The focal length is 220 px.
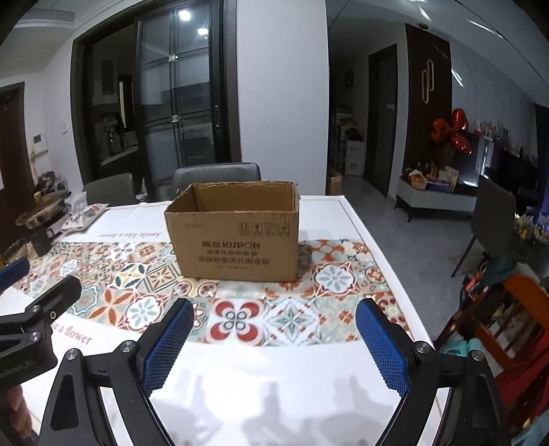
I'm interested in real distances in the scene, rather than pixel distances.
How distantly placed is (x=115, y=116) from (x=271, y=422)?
143.17 inches

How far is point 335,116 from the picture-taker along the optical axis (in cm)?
359.1

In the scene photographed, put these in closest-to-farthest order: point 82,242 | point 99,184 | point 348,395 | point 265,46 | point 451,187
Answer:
point 348,395
point 82,242
point 99,184
point 265,46
point 451,187

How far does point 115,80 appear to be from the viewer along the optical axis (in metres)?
1.953

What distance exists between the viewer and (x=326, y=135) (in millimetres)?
1416

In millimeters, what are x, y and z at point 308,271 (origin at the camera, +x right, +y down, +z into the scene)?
(68, 98, 443)

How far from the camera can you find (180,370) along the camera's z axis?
0.248m

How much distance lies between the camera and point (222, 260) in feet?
1.291

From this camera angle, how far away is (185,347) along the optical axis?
28.5cm

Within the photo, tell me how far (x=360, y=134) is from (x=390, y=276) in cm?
355.9

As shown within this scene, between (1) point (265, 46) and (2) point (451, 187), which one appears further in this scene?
(2) point (451, 187)

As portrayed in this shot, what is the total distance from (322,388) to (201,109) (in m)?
1.680

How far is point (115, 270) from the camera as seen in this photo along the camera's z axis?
1.452 ft

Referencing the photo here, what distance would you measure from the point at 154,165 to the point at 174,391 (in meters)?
1.774

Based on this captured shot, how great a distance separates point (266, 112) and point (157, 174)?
3.324 ft

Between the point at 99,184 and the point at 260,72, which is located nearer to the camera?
the point at 99,184

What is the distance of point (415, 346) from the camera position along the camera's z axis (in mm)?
63

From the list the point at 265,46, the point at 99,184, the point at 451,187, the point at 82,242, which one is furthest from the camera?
the point at 451,187

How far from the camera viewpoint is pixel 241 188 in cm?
47.5

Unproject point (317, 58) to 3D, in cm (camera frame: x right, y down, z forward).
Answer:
(27.3, -107.9, 114.8)

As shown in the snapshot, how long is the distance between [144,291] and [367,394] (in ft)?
1.440

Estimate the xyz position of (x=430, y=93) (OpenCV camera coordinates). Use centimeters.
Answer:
(169.7, -146.6, 170.0)

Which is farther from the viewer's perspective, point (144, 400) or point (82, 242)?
point (82, 242)
